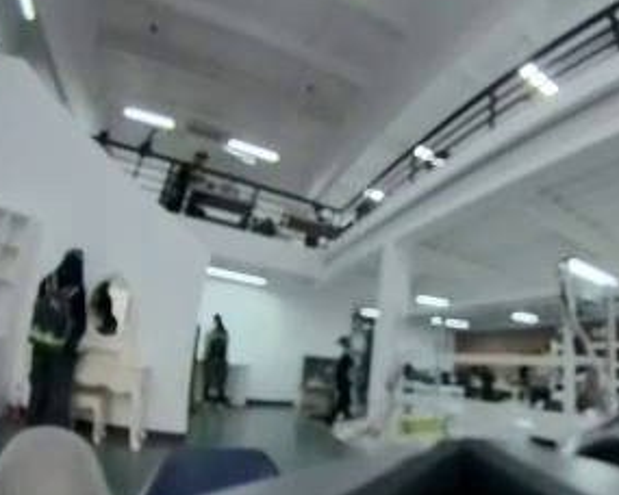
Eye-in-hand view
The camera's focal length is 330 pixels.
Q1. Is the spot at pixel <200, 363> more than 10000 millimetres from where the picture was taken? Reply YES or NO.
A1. NO

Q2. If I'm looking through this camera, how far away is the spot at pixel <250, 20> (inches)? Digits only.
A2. 212.4

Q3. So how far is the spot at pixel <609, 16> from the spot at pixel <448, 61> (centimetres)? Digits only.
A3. 249.7

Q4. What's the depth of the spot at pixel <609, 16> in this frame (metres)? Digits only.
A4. 1.449

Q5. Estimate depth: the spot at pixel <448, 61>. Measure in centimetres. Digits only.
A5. 382.6

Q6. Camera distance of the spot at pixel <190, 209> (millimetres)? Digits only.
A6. 5751

